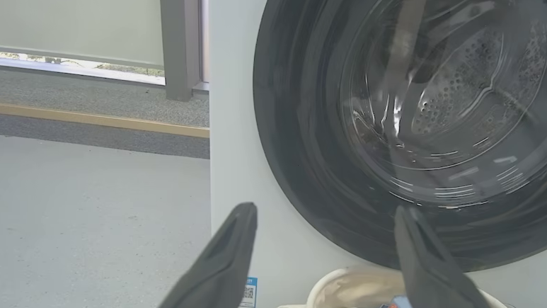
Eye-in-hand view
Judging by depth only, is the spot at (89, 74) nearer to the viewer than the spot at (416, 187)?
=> nope
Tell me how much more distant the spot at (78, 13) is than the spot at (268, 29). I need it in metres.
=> ~0.99 m
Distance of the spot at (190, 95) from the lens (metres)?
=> ~1.31 m
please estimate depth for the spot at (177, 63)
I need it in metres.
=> ~1.27 m
